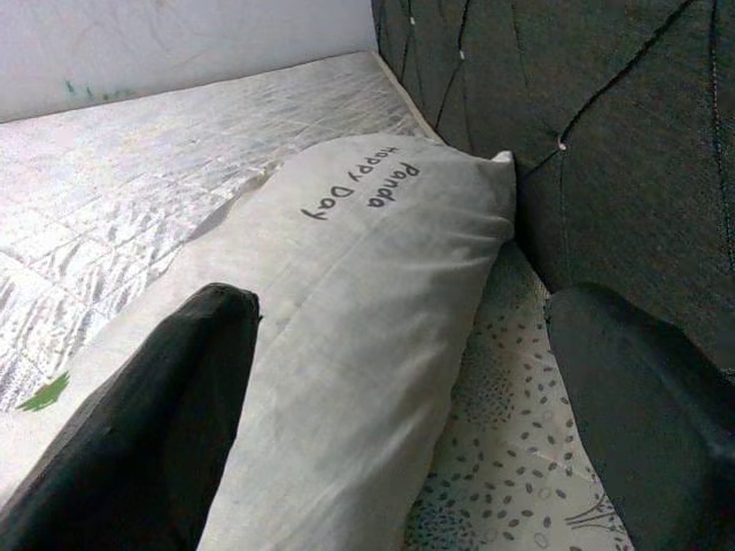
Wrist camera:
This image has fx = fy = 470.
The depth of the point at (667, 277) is 325 millimeters.
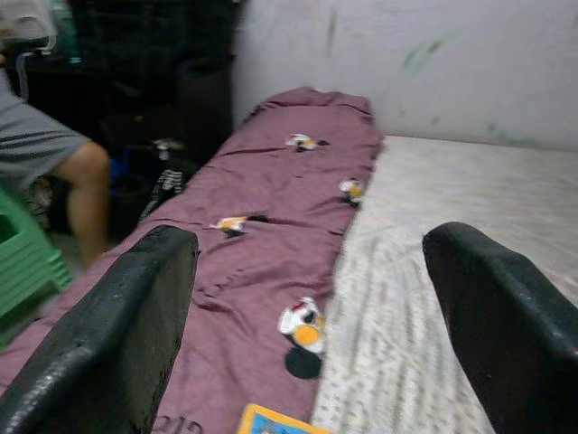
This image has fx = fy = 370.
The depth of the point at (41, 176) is 943 millimeters.
